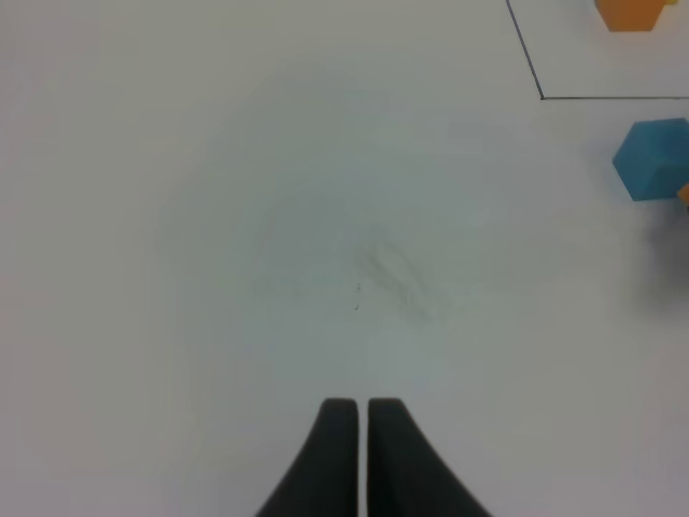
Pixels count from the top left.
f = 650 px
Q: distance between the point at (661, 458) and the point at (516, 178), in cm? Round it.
21cm.
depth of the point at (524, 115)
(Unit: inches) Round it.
20in.
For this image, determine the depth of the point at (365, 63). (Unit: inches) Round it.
21in.
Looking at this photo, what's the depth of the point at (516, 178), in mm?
464mm.
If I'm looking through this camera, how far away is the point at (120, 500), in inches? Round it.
12in.
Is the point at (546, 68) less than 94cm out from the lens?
Yes.
